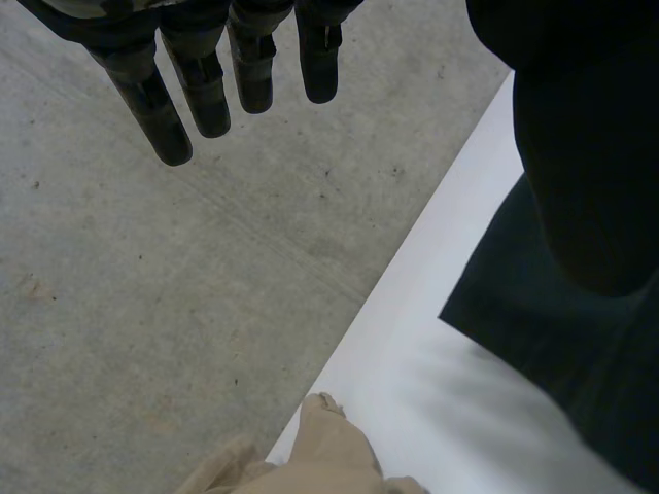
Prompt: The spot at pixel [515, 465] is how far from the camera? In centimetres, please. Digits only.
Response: 21

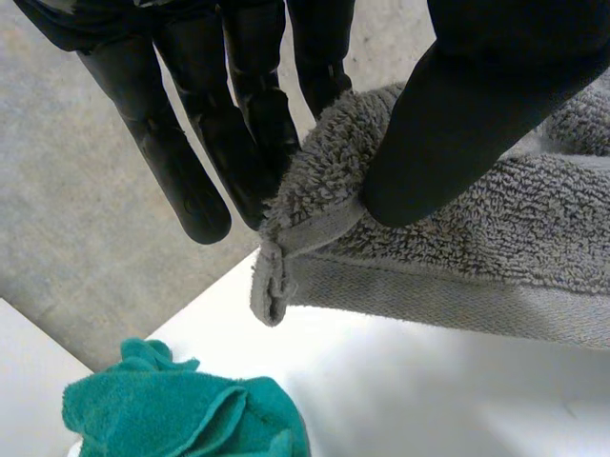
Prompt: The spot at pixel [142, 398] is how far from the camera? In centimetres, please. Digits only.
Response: 29

